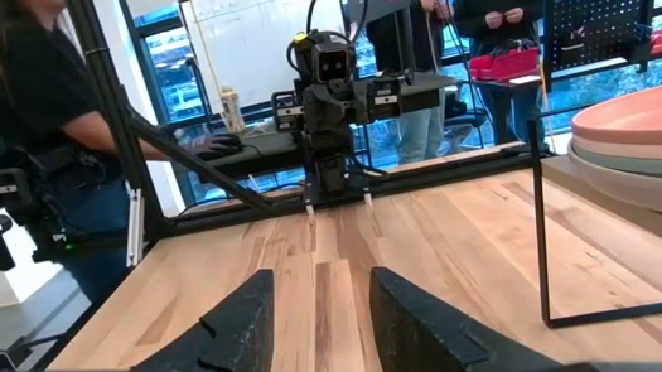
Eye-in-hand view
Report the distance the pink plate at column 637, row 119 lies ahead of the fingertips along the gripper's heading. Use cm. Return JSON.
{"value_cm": 19}

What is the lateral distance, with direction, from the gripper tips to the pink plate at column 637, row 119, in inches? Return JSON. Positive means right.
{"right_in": 9}

